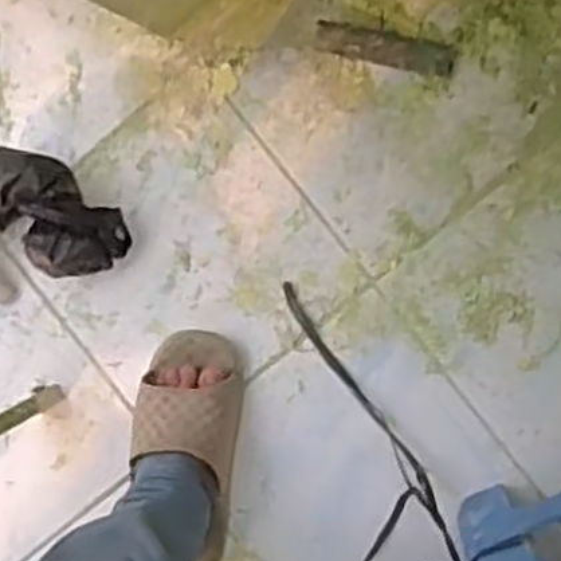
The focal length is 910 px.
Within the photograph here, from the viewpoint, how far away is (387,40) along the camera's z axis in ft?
3.10

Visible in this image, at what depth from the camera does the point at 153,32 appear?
959mm

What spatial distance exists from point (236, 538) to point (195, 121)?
454mm

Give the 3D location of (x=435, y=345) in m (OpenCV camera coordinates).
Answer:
(0.163, 0.068, 0.946)

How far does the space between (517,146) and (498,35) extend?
0.377 feet

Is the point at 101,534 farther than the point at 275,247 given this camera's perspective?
No

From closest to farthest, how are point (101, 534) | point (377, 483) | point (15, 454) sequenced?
point (101, 534)
point (377, 483)
point (15, 454)

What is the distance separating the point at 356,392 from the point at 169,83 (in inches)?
15.10

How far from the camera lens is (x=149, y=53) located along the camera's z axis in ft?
3.29

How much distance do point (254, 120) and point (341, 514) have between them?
0.43 meters

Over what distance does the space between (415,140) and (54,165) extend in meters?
0.38

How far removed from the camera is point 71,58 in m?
1.03

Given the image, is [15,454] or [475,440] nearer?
[475,440]

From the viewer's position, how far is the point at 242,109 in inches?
38.65

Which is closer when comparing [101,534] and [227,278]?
[101,534]

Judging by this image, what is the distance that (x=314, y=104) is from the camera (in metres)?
0.96

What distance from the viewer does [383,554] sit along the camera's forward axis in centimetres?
97.2

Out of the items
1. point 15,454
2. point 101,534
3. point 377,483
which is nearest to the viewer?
point 101,534

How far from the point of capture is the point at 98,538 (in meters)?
0.86

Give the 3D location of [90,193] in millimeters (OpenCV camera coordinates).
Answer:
(-201, -92, 1015)

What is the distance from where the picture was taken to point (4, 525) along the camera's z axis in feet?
3.46

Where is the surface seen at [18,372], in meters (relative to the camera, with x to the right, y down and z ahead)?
(-0.288, 0.103, 1.053)

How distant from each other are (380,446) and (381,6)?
1.506ft
